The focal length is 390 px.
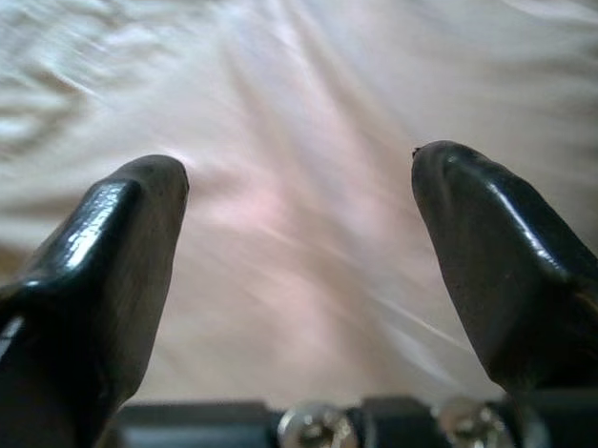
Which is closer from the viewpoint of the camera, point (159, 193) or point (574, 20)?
point (159, 193)

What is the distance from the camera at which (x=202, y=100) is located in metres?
0.236

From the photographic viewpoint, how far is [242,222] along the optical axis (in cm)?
17.4

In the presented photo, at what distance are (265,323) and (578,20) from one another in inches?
9.44

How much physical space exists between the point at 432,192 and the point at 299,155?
0.373 ft

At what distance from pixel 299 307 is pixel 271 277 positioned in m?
0.017

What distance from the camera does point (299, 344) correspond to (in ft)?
0.466

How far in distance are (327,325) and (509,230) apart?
93mm

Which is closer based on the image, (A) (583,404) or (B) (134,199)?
(A) (583,404)

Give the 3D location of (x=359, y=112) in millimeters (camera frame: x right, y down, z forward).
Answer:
(32, -60, 206)

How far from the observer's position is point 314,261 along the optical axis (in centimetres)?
15.8

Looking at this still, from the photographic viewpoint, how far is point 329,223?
0.166 meters

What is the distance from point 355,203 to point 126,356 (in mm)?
123

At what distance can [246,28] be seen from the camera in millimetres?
278

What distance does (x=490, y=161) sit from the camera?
76mm

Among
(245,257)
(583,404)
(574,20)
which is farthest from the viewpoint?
(574,20)

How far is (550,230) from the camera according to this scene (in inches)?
2.33

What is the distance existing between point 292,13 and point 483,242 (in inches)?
10.47

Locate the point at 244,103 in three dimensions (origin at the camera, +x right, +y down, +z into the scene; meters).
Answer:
(-0.032, -0.072, 0.227)

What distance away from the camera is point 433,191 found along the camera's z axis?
86 mm

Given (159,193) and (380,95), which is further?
(380,95)

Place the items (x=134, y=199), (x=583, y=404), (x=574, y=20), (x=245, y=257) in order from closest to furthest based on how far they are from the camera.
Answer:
(x=583, y=404), (x=134, y=199), (x=245, y=257), (x=574, y=20)

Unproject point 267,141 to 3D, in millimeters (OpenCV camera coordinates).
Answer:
(-17, -44, 203)
